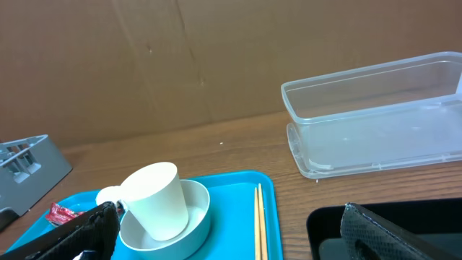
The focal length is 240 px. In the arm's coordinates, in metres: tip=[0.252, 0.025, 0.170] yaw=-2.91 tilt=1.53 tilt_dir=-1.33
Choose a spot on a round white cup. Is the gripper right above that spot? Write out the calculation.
Round white cup: at (153, 197)
Where the gripper would land: below the image
Error right in the image ≈ -0.114 m
Error up in the image ≈ 0.138 m
Image right, in the arm's axes = (cos(yaw), sin(yaw)) = (cos(-2.91), sin(-2.91)) = (-0.973, -0.230)
Image up, in the arm's axes = (-sin(yaw), cos(yaw)) = (0.230, -0.973)
Move = error right * image right + error up * image up = -0.114 * (-0.973, -0.230) + 0.138 * (0.230, -0.973) = (0.143, -0.108) m
New position = tip + move = (0.252, 0.025) + (0.143, -0.108) = (0.395, -0.083) m
Length of the move = sqrt(0.143^2 + (-0.108)^2) = 0.179 m
Lined up (within 0.02 m)? 0.179 >= 0.02, so no
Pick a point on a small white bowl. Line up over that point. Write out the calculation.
Small white bowl: at (175, 248)
Where the gripper would land: below the image
Error right in the image ≈ -0.098 m
Error up in the image ≈ 0.107 m
Image right, in the arm's axes = (cos(yaw), sin(yaw)) = (cos(-2.91), sin(-2.91)) = (-0.973, -0.230)
Image up, in the arm's axes = (-sin(yaw), cos(yaw)) = (0.230, -0.973)
Move = error right * image right + error up * image up = -0.098 * (-0.973, -0.230) + 0.107 * (0.230, -0.973) = (0.120, -0.082) m
New position = tip + move = (0.252, 0.025) + (0.120, -0.082) = (0.372, -0.057) m
Length of the move = sqrt(0.120^2 + (-0.082)^2) = 0.145 m
Lined up before the move (within 0.02 m)? 0.145 >= 0.02, so no
